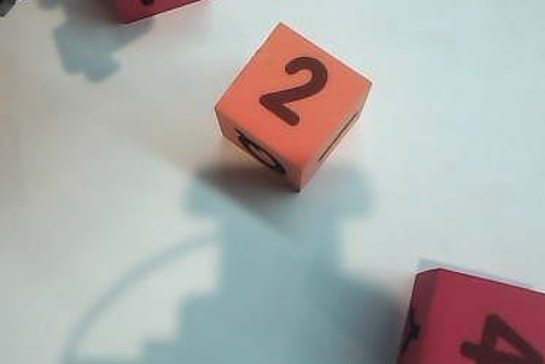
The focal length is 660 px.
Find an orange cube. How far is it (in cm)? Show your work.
Pixel: (290, 105)
Opposite edges: (242, 69), (339, 139)
Apparent size = √((339 − 242)² + (139 − 69)²) = 120 px
Real size ≈ 5.4 cm
Depth = focal length × real size ÷ apparent size = 660 × 5.4 ÷ 120 = 29.7 cm
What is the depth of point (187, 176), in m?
0.350
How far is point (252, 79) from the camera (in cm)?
30.2
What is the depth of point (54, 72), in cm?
37.2
